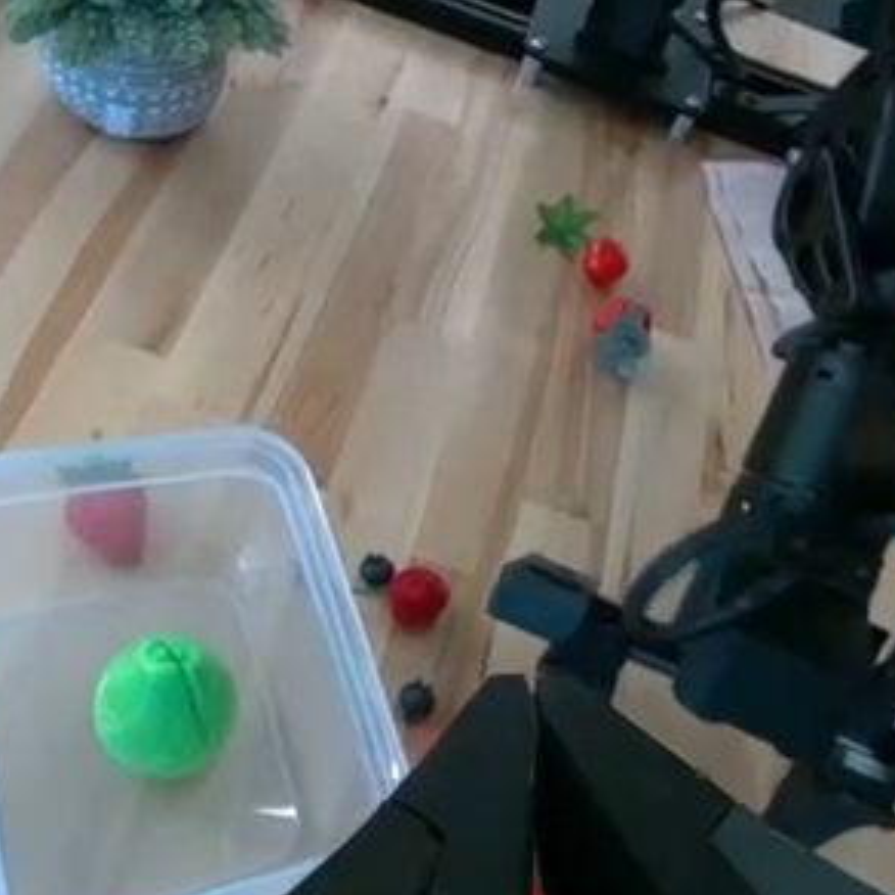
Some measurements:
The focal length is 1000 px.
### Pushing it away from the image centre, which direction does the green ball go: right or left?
left

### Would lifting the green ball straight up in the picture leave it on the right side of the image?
no

